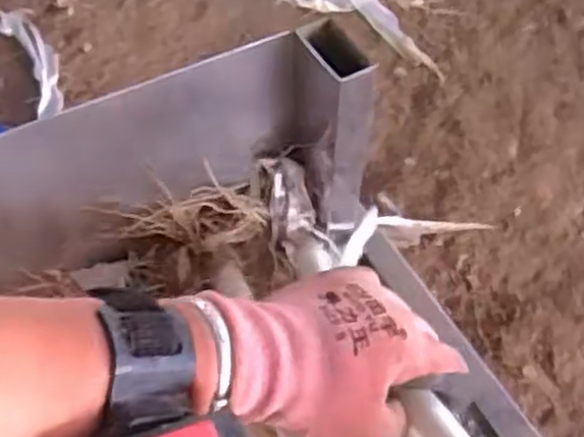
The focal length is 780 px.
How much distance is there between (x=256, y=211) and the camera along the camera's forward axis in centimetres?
43.0

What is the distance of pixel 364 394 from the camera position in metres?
0.350

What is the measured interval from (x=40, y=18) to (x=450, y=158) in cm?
47.1

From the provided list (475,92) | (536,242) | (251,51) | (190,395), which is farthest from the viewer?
(475,92)

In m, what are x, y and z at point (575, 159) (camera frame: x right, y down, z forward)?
(0.278, -0.059, 0.766)

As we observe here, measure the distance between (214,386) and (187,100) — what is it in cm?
14.2

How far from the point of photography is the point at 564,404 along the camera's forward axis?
24.59 inches

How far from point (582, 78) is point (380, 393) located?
0.589m

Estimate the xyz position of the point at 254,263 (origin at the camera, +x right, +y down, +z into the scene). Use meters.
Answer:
(-0.021, 0.025, 0.435)

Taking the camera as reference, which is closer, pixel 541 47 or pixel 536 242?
pixel 536 242

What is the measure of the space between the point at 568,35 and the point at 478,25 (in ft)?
0.326

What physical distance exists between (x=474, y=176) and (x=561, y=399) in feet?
0.720

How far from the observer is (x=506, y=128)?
77.6 centimetres

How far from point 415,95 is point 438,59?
0.189 ft

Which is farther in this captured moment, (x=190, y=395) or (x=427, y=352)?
(x=427, y=352)

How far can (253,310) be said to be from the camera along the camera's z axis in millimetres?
357

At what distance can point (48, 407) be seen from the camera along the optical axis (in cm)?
28.6

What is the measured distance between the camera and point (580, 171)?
756mm

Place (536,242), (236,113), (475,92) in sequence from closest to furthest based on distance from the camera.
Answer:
(236,113), (536,242), (475,92)

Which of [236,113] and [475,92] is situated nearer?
[236,113]

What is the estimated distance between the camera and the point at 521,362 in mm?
641

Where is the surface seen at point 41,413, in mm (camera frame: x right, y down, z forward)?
(-90, 70, 284)

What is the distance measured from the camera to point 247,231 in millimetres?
429
